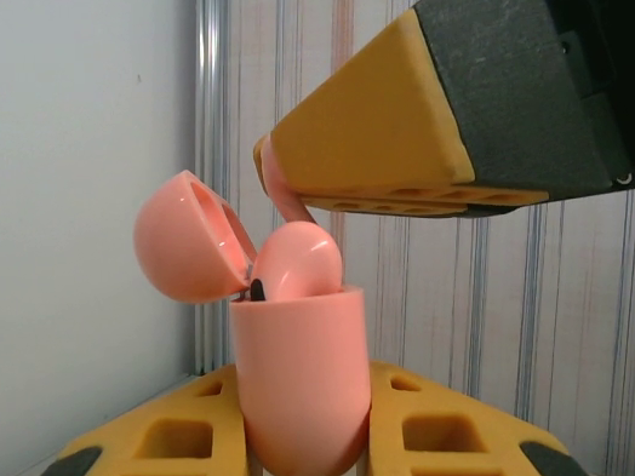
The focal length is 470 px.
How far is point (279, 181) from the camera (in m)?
0.110
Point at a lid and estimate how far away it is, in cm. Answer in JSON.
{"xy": [194, 248], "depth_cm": 7.1}
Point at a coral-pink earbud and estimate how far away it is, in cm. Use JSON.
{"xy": [297, 265], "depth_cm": 7.4}
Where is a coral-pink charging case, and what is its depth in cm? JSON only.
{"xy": [299, 348], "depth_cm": 6.7}
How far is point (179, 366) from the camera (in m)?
0.942
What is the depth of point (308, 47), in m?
0.792
